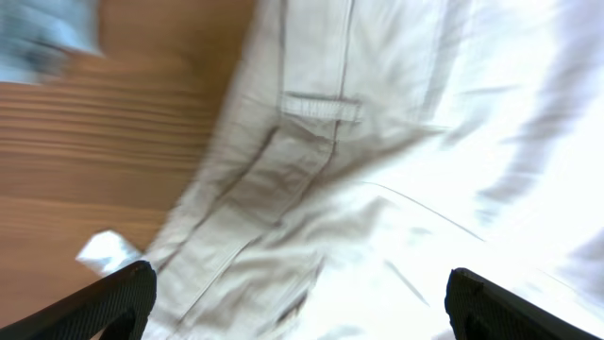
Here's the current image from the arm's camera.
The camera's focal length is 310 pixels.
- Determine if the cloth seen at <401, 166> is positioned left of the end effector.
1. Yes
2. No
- 2
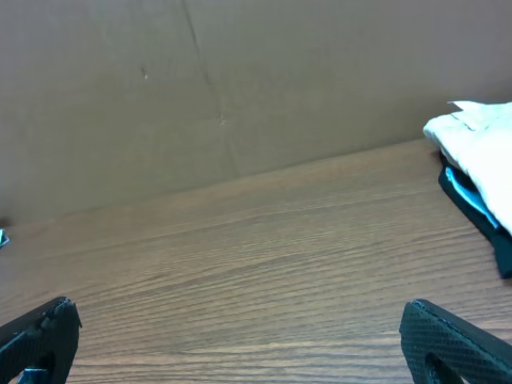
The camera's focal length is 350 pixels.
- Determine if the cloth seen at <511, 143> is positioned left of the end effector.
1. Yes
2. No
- 2
